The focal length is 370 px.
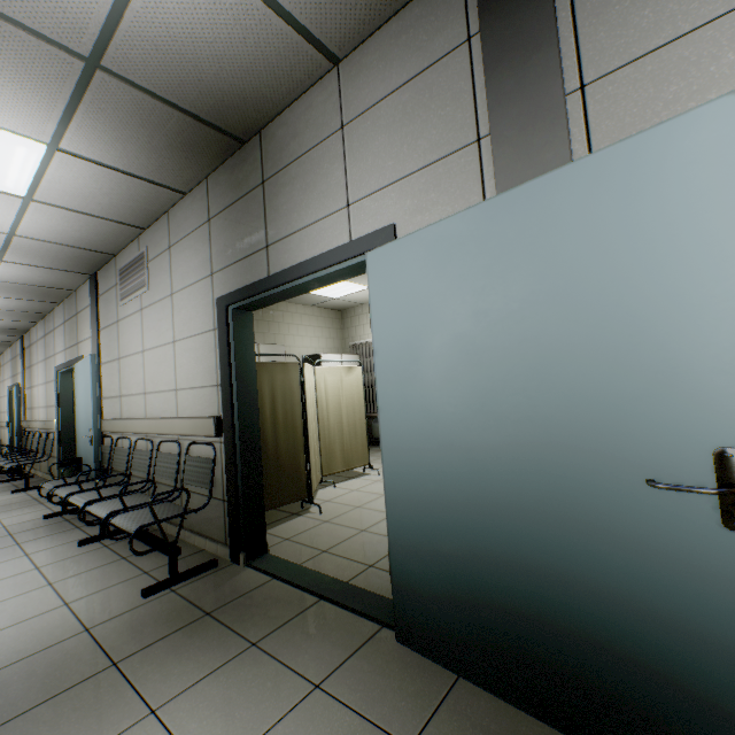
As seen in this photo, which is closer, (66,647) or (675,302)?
(675,302)

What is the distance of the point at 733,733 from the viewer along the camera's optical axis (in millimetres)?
1017

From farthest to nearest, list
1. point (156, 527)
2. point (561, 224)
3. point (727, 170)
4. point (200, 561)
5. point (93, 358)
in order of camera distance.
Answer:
point (93, 358), point (156, 527), point (200, 561), point (561, 224), point (727, 170)

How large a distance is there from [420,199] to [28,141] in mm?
2942

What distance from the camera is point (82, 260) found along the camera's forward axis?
15.8 ft

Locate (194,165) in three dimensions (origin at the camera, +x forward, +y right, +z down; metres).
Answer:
(3.08, -1.45, -1.69)

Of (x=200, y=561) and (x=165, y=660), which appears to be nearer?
(x=165, y=660)

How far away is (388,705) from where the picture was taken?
1.53 m

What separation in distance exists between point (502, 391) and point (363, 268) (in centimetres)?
121

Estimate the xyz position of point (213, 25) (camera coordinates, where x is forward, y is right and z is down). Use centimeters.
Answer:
(194, -81, -180)

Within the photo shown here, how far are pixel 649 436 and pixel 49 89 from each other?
11.7 feet

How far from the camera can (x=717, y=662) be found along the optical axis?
3.40 feet

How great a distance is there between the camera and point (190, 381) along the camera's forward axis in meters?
3.51

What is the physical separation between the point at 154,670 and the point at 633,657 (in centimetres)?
212

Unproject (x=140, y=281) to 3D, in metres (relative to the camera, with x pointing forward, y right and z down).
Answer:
(4.23, -2.61, -0.98)

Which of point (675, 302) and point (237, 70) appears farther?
point (237, 70)

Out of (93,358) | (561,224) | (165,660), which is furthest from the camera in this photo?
(93,358)

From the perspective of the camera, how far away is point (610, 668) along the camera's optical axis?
1219 mm

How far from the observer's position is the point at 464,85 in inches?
67.9

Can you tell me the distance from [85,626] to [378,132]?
3421mm

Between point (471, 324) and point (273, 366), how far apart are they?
9.32 ft

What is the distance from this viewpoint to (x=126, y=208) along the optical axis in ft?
12.0

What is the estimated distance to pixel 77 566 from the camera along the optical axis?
10.3ft
